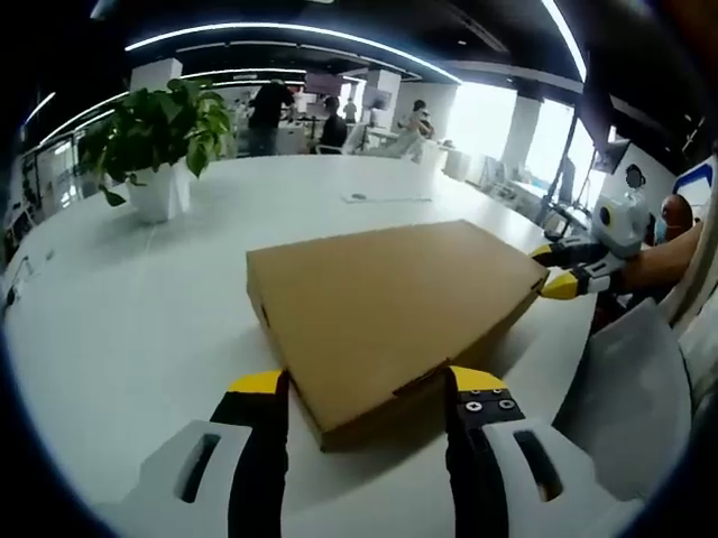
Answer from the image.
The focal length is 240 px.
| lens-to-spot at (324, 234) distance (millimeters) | 409 |
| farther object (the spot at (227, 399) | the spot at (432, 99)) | spot at (432, 99) |
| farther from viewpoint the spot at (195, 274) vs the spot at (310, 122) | spot at (310, 122) |
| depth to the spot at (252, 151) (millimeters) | 2270 |
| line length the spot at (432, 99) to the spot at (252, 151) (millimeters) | 5040 |
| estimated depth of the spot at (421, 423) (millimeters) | 172 |
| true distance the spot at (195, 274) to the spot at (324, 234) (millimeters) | 227 |
